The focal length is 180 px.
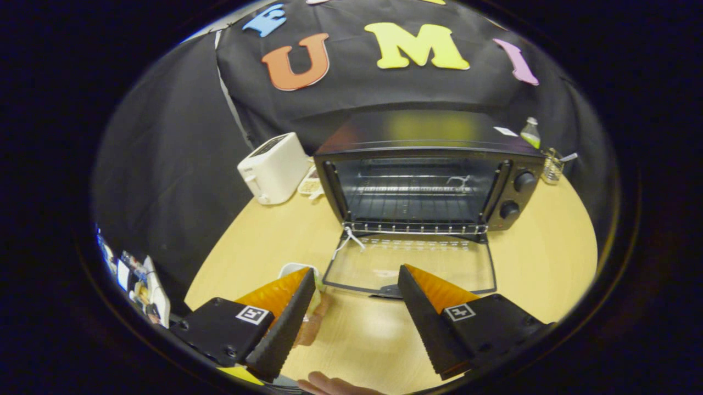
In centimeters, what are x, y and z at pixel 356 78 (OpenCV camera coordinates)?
(0.3, -51.8, 48.7)

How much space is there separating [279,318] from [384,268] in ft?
0.769

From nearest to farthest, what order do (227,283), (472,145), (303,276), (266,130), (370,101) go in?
(303,276), (472,145), (227,283), (370,101), (266,130)

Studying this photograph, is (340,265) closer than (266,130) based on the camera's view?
Yes

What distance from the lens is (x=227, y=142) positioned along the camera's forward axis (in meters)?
0.598

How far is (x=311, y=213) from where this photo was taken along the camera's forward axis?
0.436 meters

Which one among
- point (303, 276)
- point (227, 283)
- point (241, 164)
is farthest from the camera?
point (241, 164)

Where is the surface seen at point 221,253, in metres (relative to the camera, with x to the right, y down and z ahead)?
(-0.348, 0.144, 0.352)

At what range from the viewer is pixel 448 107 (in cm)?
48.4

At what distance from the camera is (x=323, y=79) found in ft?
1.647

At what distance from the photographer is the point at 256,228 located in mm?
415

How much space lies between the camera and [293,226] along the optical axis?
40.5 centimetres

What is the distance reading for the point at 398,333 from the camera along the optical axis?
0.179 metres

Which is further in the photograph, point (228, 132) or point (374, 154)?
point (228, 132)

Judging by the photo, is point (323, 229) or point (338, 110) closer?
point (323, 229)

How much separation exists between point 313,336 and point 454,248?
0.291 m

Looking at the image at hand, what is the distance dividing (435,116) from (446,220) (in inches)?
9.49

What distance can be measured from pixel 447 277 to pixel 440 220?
114 mm

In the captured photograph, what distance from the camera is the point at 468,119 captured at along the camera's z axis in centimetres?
26.4

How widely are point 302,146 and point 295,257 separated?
0.570 meters

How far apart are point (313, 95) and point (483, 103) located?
643 mm

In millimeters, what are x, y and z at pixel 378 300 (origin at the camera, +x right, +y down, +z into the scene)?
(34, 165, 233)

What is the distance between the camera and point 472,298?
7.8 cm
